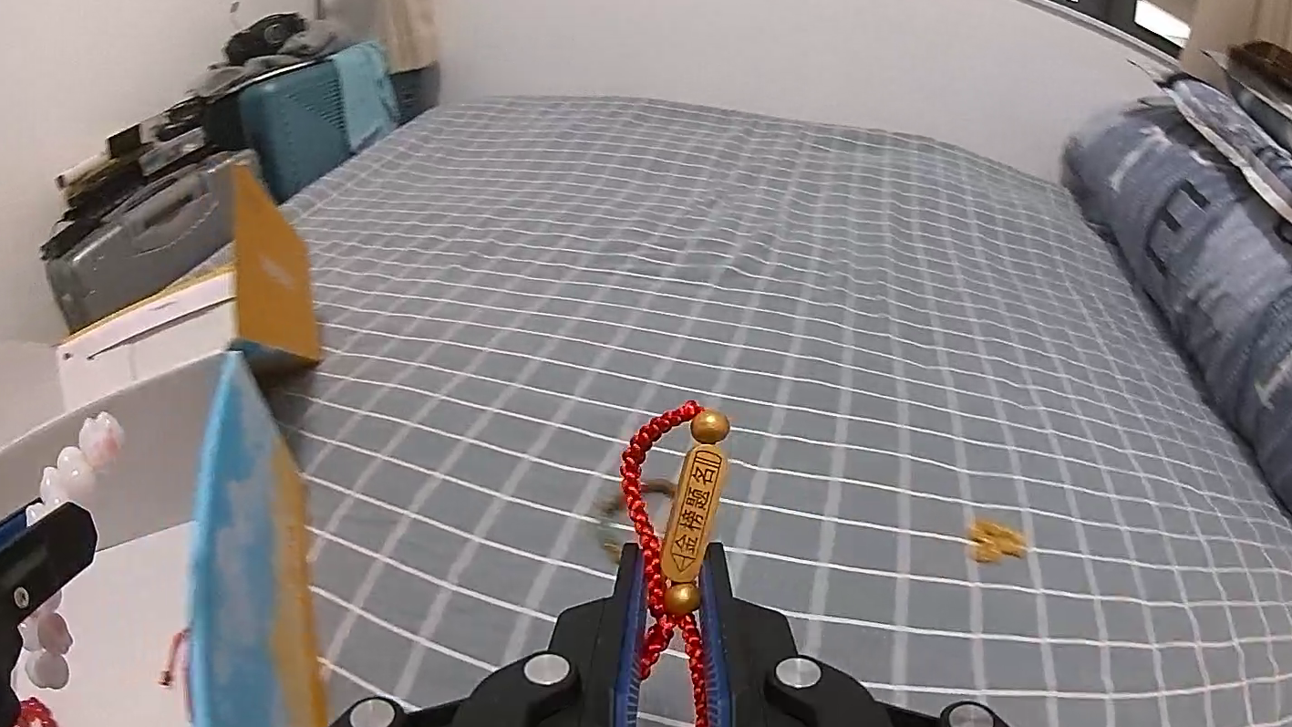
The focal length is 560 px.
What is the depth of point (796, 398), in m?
0.440
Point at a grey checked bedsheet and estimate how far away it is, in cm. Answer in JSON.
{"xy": [924, 351], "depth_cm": 51.4}
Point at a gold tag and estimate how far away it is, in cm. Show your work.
Pixel: (700, 482)
Opposite edges: (676, 582), (710, 445)
Apparent span = √((710 − 676)² + (582 − 445)²) = 141 px
Physical span ≈ 2.9 cm
Distance from the camera = focal length × physical span / apparent span = 560 × 2.9 / 141 = 11.5 cm
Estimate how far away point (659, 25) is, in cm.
92.6
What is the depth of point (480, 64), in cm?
104.7
